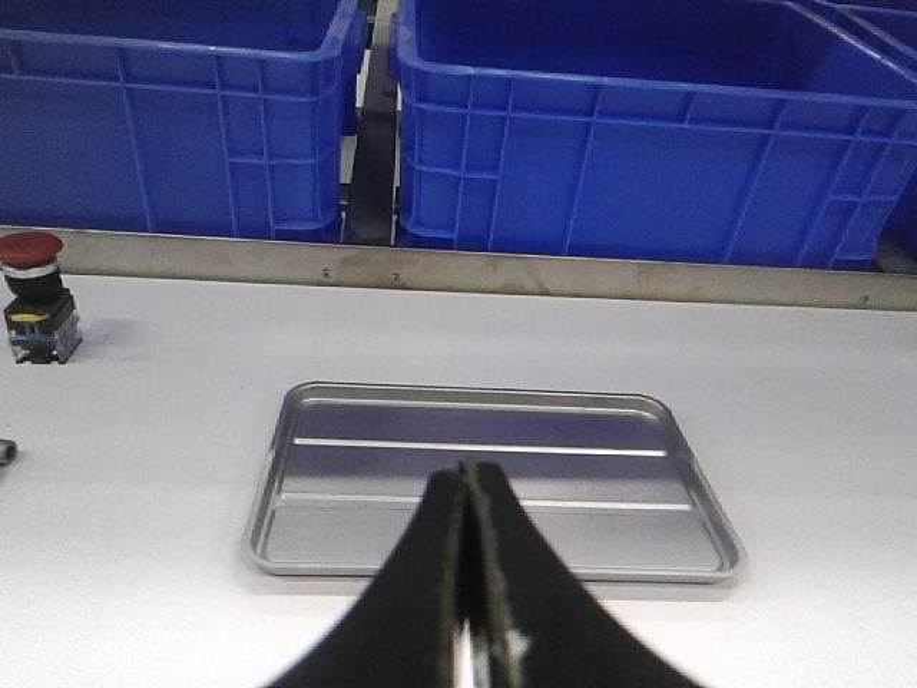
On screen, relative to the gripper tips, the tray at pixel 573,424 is higher.
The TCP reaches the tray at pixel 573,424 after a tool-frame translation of 6.9 cm to the right, 13.8 cm down and 29.0 cm forward.
